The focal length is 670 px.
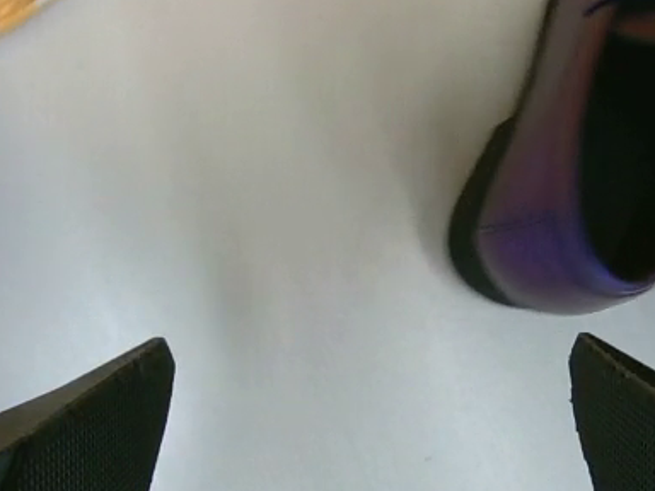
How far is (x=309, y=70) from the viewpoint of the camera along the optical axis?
33.3 cm

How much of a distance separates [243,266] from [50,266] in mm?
88

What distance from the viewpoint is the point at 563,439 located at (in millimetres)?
351

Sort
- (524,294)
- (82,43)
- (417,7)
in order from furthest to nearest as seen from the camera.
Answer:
(417,7) > (82,43) > (524,294)

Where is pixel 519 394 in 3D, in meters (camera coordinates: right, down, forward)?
(0.102, 0.079, 0.347)

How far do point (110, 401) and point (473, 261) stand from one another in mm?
249

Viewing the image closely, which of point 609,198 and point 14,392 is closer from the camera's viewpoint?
point 14,392

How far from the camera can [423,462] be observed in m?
0.34

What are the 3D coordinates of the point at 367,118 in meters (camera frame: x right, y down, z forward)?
(0.020, -0.063, 0.337)

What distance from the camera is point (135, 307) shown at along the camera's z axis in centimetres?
32.1

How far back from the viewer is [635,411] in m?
0.10

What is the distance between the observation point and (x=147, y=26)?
0.32 metres

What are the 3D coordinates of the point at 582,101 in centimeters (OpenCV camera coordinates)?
(10.5, -6.0, 27.1)

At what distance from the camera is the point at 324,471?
1.090 ft

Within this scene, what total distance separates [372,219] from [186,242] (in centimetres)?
9.1

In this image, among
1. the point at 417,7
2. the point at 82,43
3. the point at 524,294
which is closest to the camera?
the point at 524,294

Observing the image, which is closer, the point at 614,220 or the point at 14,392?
the point at 14,392

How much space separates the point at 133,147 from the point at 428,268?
155mm

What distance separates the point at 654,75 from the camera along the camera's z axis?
30.7 cm

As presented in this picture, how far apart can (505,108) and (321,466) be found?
0.21m

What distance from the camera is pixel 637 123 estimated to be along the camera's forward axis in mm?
328

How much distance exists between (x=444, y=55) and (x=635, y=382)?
0.27 metres

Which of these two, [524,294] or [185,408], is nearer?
[524,294]
